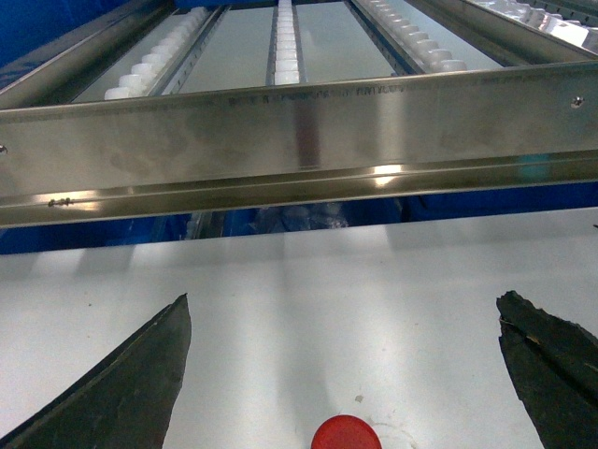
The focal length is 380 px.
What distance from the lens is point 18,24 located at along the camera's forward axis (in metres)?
0.44

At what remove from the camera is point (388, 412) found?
27.7 centimetres

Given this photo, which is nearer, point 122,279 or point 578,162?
point 578,162

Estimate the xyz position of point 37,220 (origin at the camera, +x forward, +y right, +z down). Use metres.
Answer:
(0.306, -0.224, -0.011)

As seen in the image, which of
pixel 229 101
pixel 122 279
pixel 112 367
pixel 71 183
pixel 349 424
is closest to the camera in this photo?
pixel 112 367

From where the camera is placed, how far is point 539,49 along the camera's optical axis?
33.6cm

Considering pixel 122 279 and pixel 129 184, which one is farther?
pixel 122 279

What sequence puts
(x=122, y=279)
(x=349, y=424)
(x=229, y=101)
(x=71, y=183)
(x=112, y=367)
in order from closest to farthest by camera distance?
1. (x=112, y=367)
2. (x=349, y=424)
3. (x=229, y=101)
4. (x=71, y=183)
5. (x=122, y=279)

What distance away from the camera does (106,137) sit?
0.26 metres

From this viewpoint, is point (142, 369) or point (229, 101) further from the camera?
point (229, 101)

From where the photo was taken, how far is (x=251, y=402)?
0.29 meters

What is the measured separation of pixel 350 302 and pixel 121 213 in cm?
20.9

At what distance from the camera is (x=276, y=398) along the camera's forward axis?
0.942ft

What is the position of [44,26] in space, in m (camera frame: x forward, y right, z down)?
(0.479, -0.341, -0.266)

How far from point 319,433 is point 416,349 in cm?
13.4

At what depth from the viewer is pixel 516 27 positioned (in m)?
0.37

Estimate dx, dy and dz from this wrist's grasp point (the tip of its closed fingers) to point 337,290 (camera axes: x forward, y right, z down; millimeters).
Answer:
(249, 18, 31)

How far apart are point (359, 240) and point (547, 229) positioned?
0.20 m

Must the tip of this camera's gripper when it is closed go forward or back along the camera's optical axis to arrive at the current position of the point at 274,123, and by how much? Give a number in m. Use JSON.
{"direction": "forward", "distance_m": 0.158}

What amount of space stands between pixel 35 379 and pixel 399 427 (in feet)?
0.97

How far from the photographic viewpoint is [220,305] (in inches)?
13.57

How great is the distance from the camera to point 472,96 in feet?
0.82

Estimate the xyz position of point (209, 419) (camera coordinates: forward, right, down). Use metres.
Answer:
(0.279, -0.074, 0.140)

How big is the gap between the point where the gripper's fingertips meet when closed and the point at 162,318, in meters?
0.04

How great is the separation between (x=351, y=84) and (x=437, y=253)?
0.665 feet

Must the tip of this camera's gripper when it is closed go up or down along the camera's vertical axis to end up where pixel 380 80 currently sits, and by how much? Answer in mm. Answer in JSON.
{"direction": "up", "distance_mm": 118}

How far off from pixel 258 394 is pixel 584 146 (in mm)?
312
